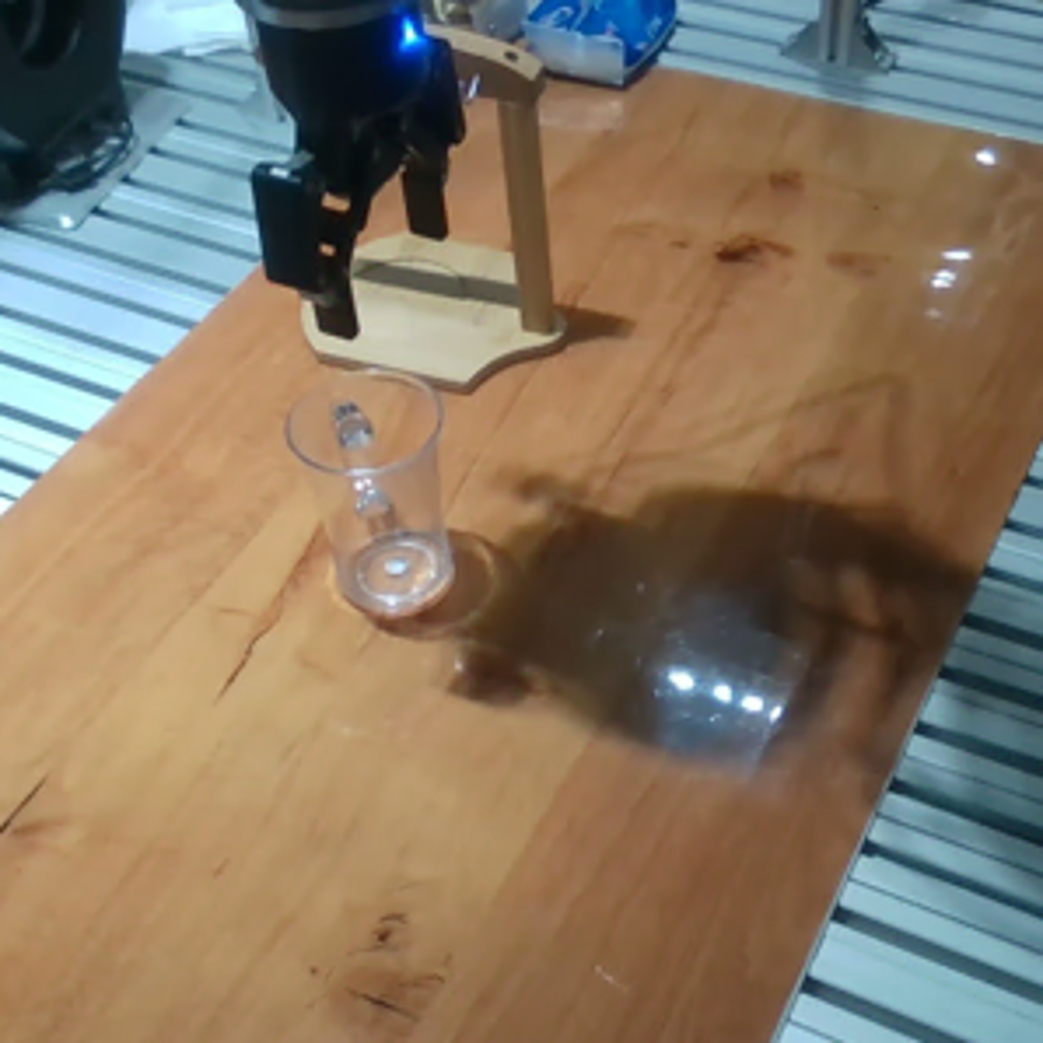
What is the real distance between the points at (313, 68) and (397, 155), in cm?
8.6
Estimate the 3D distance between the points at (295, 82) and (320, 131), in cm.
2.4
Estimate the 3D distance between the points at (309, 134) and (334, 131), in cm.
1.1
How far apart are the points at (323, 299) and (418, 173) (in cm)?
10.0
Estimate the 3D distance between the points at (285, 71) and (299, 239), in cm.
7.3
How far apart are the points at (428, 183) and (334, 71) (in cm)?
13.1
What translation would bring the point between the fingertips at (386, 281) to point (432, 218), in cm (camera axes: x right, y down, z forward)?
2.2, -3.6, 1.4
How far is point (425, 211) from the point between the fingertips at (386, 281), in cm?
4.6
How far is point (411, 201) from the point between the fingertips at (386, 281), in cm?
4.8
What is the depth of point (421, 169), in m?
0.832
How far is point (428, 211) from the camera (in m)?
0.849
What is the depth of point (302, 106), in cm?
72.6
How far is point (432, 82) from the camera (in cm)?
80.1
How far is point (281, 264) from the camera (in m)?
0.759
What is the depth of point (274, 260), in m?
0.755
